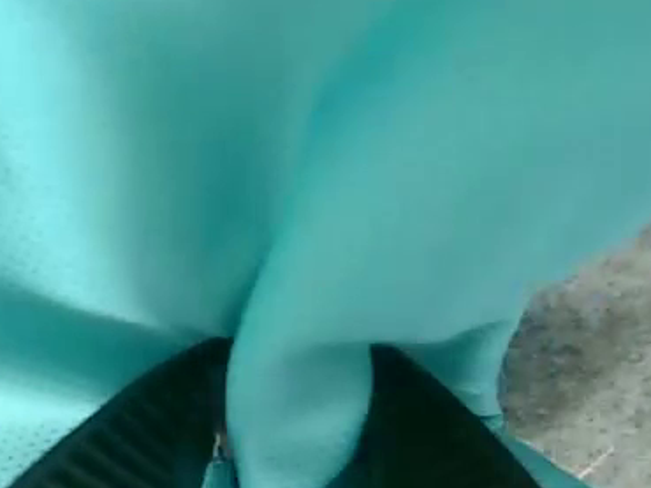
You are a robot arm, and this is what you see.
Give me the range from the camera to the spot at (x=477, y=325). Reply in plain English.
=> From the lens, the spot at (x=477, y=325) is about 4.7 in away.
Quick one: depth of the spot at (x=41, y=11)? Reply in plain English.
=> The spot at (x=41, y=11) is at a depth of 3.8 in.
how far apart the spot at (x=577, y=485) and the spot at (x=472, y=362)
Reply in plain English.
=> The distance separating the spot at (x=577, y=485) and the spot at (x=472, y=362) is roughly 1.4 in.
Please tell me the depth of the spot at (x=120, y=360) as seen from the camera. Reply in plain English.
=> The camera depth at the spot at (x=120, y=360) is 5.0 in.
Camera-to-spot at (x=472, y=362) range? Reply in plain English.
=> The spot at (x=472, y=362) appears at a camera distance of 4.8 in.
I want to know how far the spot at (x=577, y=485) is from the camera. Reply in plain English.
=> The camera is separated from the spot at (x=577, y=485) by 5.4 in.
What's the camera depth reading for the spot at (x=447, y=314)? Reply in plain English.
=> In camera coordinates, the spot at (x=447, y=314) has a depth of 4.7 in.
